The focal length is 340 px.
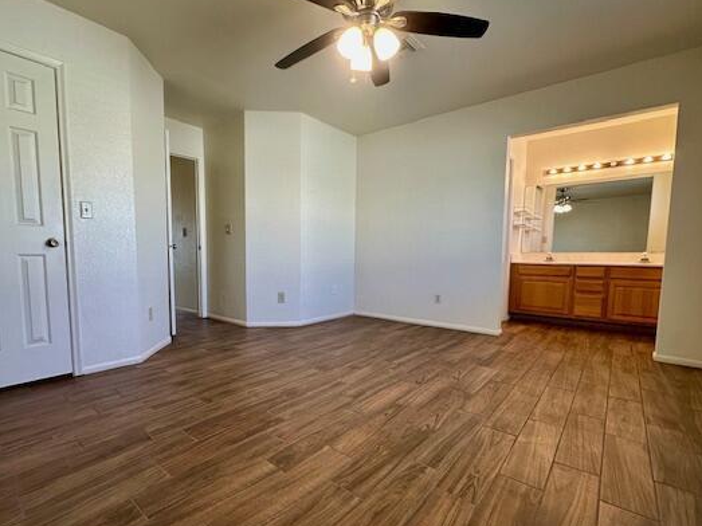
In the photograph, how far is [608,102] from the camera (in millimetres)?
3279

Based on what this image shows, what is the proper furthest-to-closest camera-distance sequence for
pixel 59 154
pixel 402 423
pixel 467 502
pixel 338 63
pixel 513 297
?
1. pixel 513 297
2. pixel 338 63
3. pixel 59 154
4. pixel 402 423
5. pixel 467 502

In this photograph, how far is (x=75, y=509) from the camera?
42.0 inches

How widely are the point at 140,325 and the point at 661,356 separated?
14.4ft

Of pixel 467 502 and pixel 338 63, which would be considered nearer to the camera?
pixel 467 502

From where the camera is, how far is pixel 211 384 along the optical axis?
2226mm

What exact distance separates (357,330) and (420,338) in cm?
72

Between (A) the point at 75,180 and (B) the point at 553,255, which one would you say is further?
(B) the point at 553,255

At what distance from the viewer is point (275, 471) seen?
135 cm

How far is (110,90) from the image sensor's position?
2427mm

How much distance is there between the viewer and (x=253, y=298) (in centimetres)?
396

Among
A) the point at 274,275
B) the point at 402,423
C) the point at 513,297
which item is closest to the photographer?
the point at 402,423

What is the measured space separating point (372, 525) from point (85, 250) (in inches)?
98.6

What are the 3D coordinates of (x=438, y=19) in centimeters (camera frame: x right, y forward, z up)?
(43, 190, 124)

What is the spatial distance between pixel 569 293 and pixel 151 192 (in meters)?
4.79

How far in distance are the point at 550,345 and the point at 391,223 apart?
2.25 metres

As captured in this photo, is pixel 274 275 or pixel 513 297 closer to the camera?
pixel 274 275

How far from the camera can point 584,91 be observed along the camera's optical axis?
338 cm

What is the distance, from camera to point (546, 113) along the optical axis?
11.7 feet

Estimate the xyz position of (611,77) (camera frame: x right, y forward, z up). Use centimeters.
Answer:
(221, 327, 157)

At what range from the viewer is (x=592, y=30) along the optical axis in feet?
8.72

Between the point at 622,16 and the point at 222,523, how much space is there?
3.61 meters

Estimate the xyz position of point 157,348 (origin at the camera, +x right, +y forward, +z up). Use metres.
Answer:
(-1.79, 2.93, -0.79)
